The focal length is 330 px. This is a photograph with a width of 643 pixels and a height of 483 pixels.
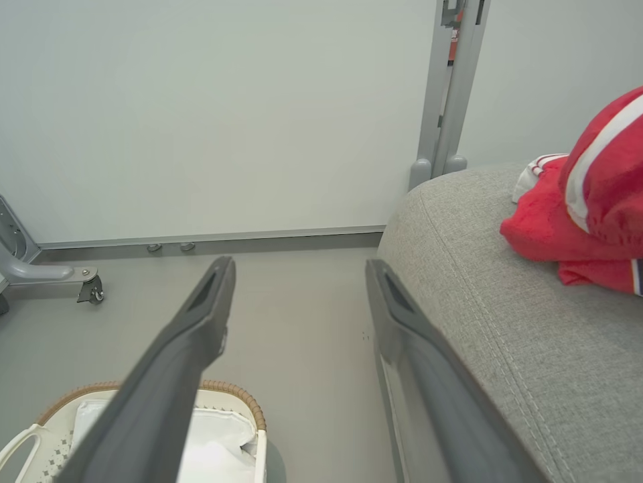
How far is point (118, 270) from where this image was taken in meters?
0.793

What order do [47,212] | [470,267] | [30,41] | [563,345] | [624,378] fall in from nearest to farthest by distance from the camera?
[624,378], [563,345], [470,267], [30,41], [47,212]

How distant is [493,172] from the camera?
0.392 m

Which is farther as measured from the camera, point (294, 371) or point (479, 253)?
point (294, 371)

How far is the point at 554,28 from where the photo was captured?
0.543 meters

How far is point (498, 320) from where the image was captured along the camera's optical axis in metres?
0.252

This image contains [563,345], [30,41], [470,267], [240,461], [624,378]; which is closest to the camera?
[624,378]

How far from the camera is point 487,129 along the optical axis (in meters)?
0.648

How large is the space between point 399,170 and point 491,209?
14.57 inches

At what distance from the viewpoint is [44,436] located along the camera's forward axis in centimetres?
36.2

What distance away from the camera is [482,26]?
53.8cm

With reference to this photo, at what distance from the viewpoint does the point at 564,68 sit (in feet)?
1.909

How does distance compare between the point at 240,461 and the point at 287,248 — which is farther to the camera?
the point at 287,248

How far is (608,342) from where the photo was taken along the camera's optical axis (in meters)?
0.212

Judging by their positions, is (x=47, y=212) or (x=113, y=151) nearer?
(x=113, y=151)

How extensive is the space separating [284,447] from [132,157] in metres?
0.602

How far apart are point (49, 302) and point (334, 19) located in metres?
0.858

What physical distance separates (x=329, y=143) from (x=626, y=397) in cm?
55.2

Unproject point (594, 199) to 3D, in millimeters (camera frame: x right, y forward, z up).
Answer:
(154, 197, 24)

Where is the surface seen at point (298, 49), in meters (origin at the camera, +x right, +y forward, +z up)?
(-0.038, 0.540, 0.317)

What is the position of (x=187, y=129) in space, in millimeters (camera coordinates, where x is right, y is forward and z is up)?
(-258, 610, 216)

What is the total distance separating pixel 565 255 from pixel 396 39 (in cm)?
45.5

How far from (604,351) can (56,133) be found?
0.847 metres
